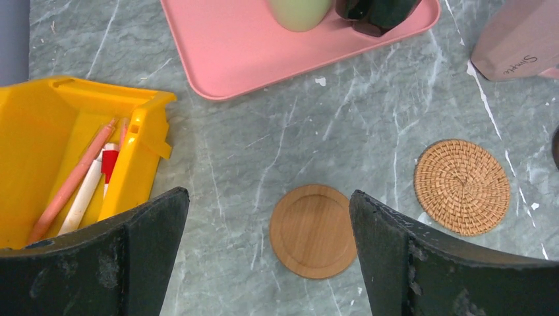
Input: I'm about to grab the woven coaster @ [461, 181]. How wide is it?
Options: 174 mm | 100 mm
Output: 100 mm
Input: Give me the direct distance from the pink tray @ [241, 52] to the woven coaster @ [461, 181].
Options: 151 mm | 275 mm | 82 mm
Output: 275 mm
